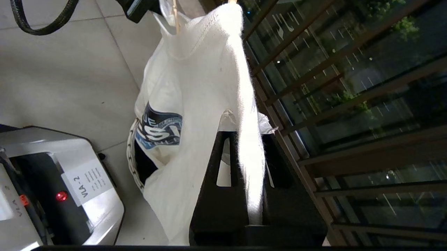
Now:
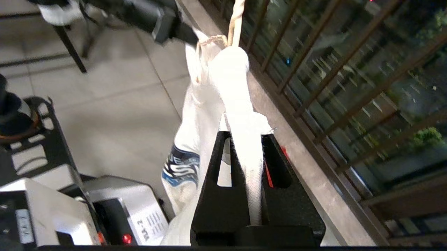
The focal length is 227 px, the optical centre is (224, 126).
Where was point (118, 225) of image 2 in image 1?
[49, 182]
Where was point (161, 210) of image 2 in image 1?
[101, 166]
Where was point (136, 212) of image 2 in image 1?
[71, 167]
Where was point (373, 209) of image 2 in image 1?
[307, 168]
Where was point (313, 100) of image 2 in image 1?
[270, 61]
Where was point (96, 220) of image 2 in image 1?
[16, 182]
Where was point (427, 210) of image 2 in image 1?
[349, 170]
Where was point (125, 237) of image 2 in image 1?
[58, 194]
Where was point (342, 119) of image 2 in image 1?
[294, 84]
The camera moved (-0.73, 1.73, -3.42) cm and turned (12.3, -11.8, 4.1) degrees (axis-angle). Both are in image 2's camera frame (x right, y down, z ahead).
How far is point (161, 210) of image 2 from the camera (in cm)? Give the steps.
Same point in image 1: (101, 166)
Lens distortion: small
With the camera's turn undone = (101, 166) rotated by (-12.3, 11.8, -4.1) degrees = (155, 220)
Shift in y = 220 - 210 = 10 px
Pixels from centre = 220 - 126 = 94 px
Depth = (focal length · move down - pixels from centre · move ahead) / shift = (227 · 1.73 - 94 · (-3.42)) / 10 = (392.71 - (-321.48)) / 10 = 714.19 / 10 = 71.4 cm
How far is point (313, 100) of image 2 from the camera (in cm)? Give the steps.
Same point in image 1: (270, 61)
Lens distortion: small
With the camera's turn undone = (270, 61) rotated by (-12.3, 11.8, -4.1) degrees = (315, 104)
Shift in y = 104 - 100 = 4 px, too small to triangulate
Depth by eye ≈ 83.2 cm
